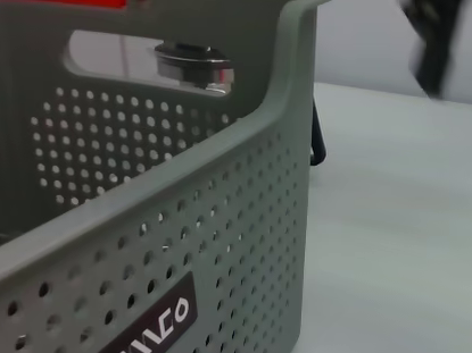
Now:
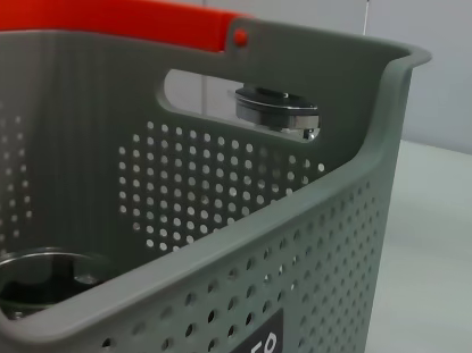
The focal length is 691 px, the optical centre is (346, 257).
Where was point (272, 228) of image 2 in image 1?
[158, 191]
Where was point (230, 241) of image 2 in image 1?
[110, 207]
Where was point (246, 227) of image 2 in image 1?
[130, 191]
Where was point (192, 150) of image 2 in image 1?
[106, 114]
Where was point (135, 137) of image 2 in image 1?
[46, 106]
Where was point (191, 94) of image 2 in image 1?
[108, 56]
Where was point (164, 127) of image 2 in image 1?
[74, 92]
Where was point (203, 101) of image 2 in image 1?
[123, 62]
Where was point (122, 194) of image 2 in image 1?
[40, 167]
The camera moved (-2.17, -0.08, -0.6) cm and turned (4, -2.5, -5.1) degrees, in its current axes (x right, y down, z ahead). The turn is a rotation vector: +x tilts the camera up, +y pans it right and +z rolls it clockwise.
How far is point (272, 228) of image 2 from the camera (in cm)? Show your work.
Match in image 1: (158, 191)
Lens distortion: small
Corrected for the turn = (158, 191) rotated by (-4, 2.5, 5.1) degrees = (195, 225)
Shift in x = 195 - 272 = -77 px
Pixels from centre = 195 - 346 = -151 px
Depth = (focal length * move right - pixels from centre * move ahead) / shift = (691 * (-2.17) - (-151) * (-0.6)) / (-77) = (-1499.47 - 90.6) / (-77) = -1590.07 / (-77) = 20.7 cm
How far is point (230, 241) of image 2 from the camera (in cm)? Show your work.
Match in image 1: (110, 207)
Lens distortion: small
Corrected for the turn = (110, 207) rotated by (-4, 2.5, 5.1) degrees = (147, 237)
Shift in x = 147 - 230 = -83 px
Pixels from centre = 147 - 346 = -199 px
Depth = (focal length * move right - pixels from centre * move ahead) / shift = (691 * (-2.17) - (-199) * (-0.6)) / (-83) = (-1499.47 - 119.4) / (-83) = -1618.87 / (-83) = 19.5 cm
